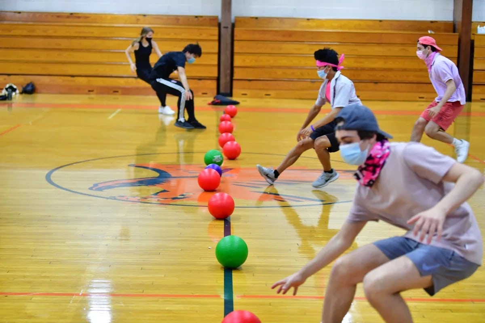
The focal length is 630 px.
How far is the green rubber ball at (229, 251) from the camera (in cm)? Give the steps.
Edge pixels: (231, 234), (231, 268)
Physical size ≈ 24.2 cm
Size in the image = 268 − 234 = 34 px
Distance = focal length × physical size ÷ size in the image = 630 × 24.2 ÷ 34 = 448.4 cm
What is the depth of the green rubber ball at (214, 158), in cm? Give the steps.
Edge pixels: (203, 157), (223, 157)
Physical size ≈ 25.8 cm
Size in the image = 223 − 203 = 20 px
Distance = focal length × physical size ÷ size in the image = 630 × 25.8 ÷ 20 = 812.7 cm
